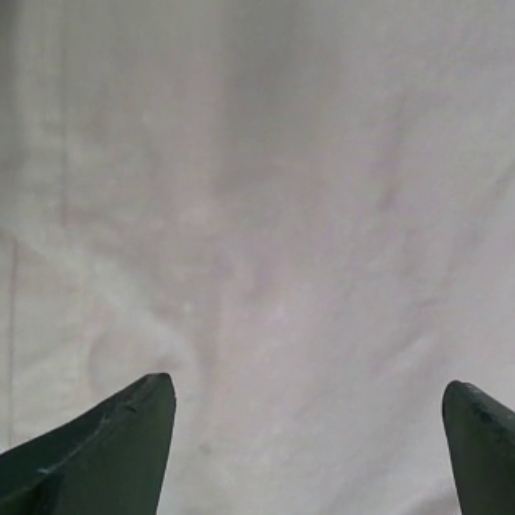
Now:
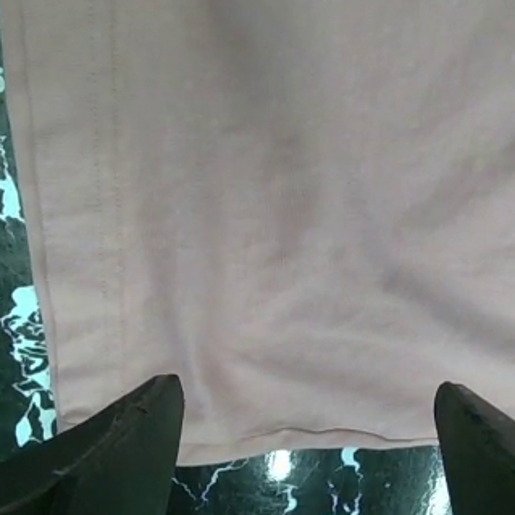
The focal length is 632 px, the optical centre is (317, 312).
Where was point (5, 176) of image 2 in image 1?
out of view
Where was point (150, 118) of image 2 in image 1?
out of view
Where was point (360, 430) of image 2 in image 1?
out of view
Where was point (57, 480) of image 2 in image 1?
on the gripper
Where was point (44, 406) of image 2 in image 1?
out of view
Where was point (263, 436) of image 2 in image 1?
out of view
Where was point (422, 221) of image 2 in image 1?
out of view
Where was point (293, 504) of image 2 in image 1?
out of view
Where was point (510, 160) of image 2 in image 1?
out of view
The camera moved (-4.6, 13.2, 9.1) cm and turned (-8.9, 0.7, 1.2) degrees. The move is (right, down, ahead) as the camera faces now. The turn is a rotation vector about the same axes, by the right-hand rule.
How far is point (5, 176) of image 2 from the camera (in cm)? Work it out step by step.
In image 1: out of view, so can't triangulate
Depth ≈ 21.2 cm
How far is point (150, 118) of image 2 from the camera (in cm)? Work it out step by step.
In image 1: out of view, so can't triangulate
Depth ≈ 20.7 cm
